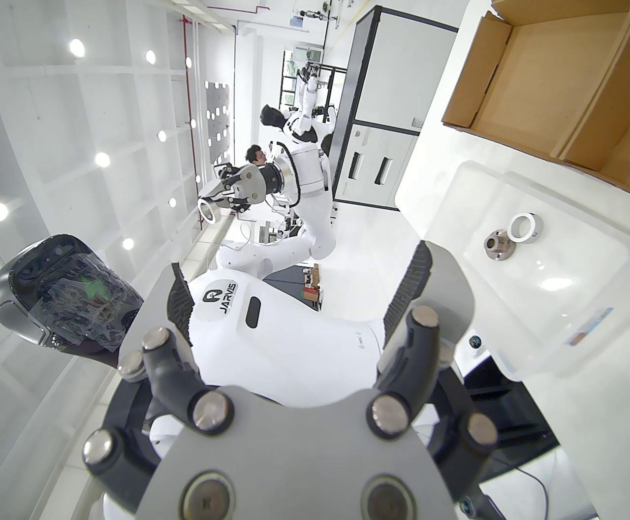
<question>Give me the depth of pixel x=428, y=502. In meters, please. Format: JSON</question>
<answer>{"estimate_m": 0.04}</answer>
<question>Give the depth of pixel x=162, y=41 relative to the camera. In meters, please. Format: JSON</question>
<answer>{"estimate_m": 4.21}</answer>
<question>Find the distance between pixel x=274, y=80 and pixel x=346, y=252. In meters, please. Format: JSON</question>
<answer>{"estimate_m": 4.48}</answer>
<question>is the camera less than 2 m away from pixel x=346, y=252
Format: JSON</question>
<answer>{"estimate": false}</answer>
<question>Can you tell if pixel x=507, y=368 is closer to the camera than pixel x=231, y=44? Format: JSON</question>
<answer>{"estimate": true}</answer>
